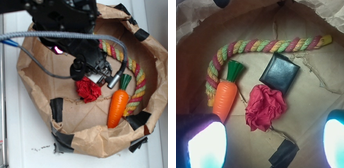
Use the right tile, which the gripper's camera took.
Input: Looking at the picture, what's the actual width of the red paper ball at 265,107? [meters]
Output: To grasp the red paper ball at 265,107, the gripper must open about 0.045 m.
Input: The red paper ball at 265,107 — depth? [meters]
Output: The range from the camera to the red paper ball at 265,107 is 0.164 m.
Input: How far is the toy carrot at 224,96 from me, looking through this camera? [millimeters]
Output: In camera coordinates, the toy carrot at 224,96 has a depth of 189 mm.
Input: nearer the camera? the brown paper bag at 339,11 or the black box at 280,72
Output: Between the brown paper bag at 339,11 and the black box at 280,72, the lens is nearest to the brown paper bag.
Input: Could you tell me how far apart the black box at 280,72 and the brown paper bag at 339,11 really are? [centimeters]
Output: The segment joining the black box at 280,72 and the brown paper bag at 339,11 has a length of 10.2 cm.
